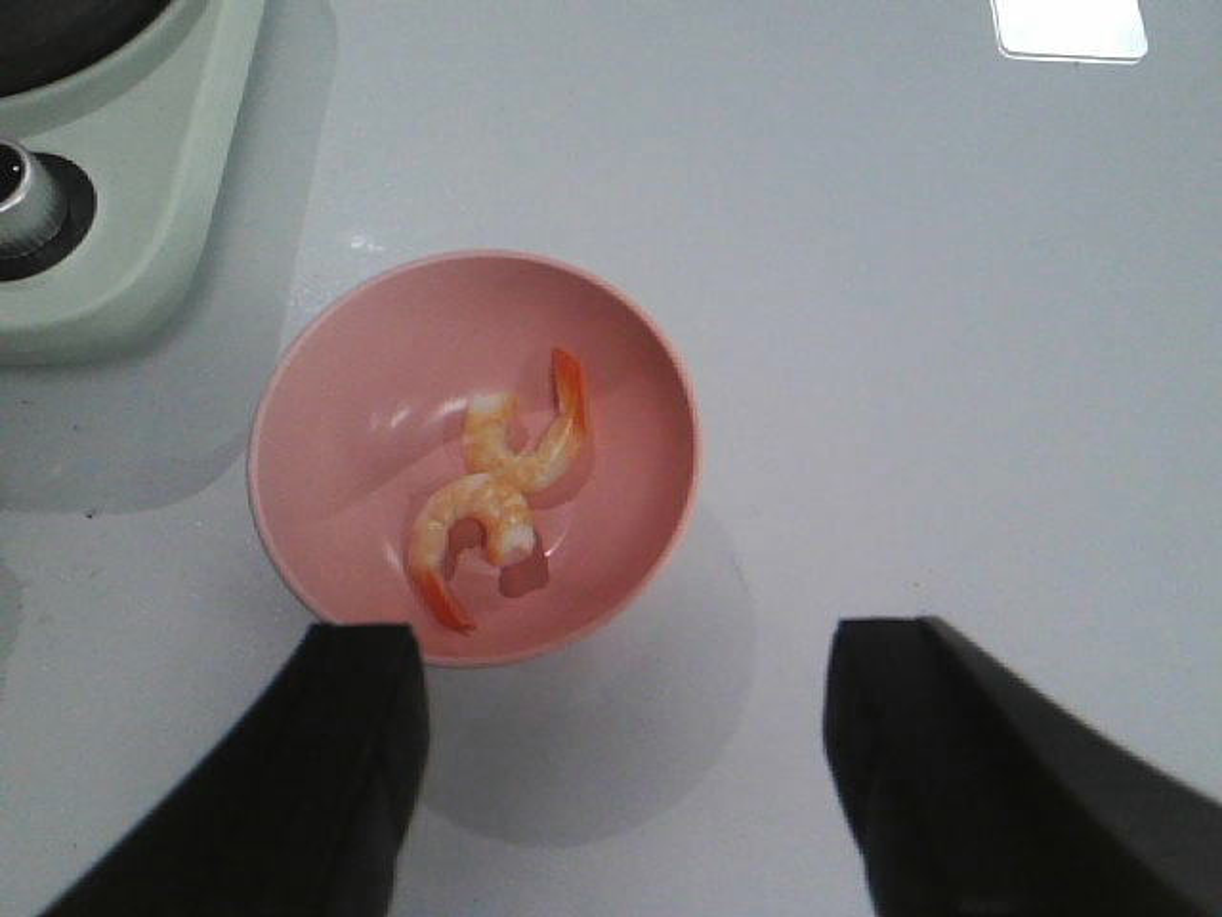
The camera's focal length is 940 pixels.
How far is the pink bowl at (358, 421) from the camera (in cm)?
28.7
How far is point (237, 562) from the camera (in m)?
0.328
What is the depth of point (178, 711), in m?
0.308
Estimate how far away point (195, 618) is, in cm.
32.0
